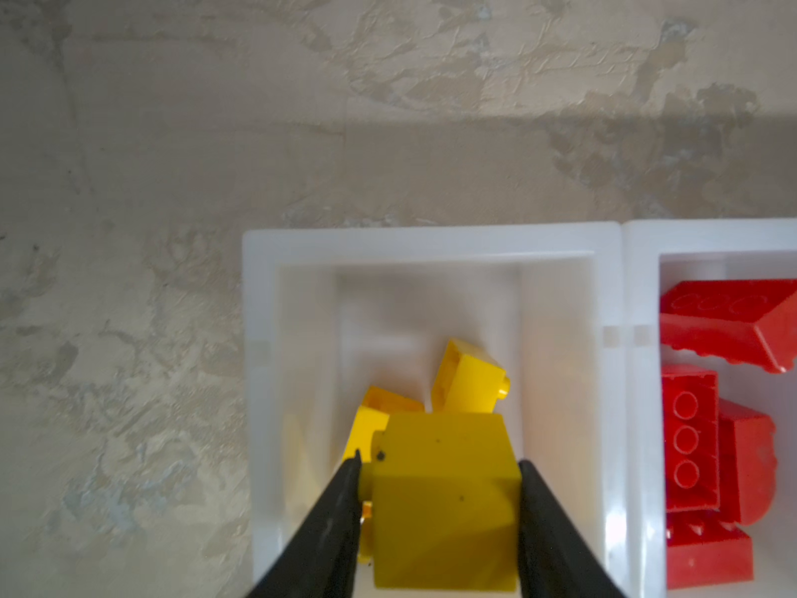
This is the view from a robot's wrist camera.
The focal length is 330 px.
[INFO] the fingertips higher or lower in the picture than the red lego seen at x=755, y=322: lower
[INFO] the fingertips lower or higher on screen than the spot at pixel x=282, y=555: higher
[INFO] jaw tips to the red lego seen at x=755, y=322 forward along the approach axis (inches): 1.9
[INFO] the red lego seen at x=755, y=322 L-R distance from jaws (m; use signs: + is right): 0.120
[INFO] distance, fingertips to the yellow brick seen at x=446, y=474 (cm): 1.6
